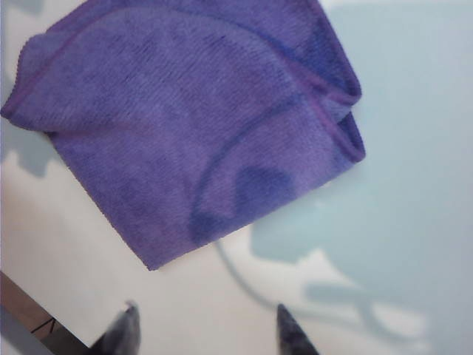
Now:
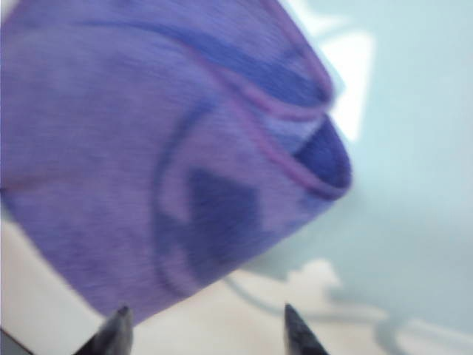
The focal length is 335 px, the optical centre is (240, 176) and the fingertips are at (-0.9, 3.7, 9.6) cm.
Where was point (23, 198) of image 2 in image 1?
[77, 145]
